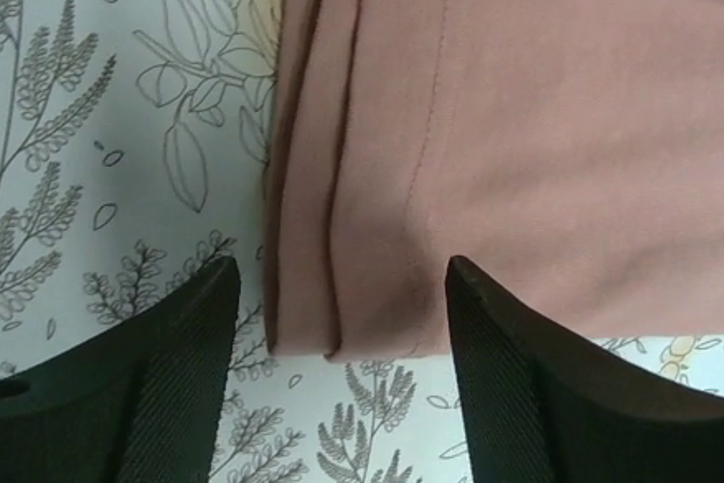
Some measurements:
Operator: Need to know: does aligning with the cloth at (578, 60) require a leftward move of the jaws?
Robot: Nope.
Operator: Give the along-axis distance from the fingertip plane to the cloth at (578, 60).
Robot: 4.9 centimeters.
